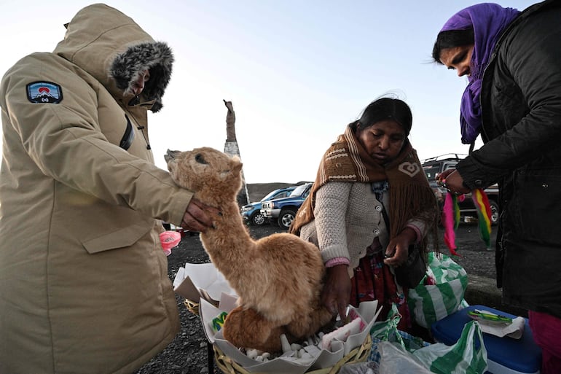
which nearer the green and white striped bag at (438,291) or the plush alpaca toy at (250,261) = plush alpaca toy
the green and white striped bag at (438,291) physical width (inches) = 12.5
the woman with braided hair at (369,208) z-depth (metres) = 1.240
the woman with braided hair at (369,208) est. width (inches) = 19.5
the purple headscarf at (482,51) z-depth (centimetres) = 105.7
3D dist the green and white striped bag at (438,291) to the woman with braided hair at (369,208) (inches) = 22.0
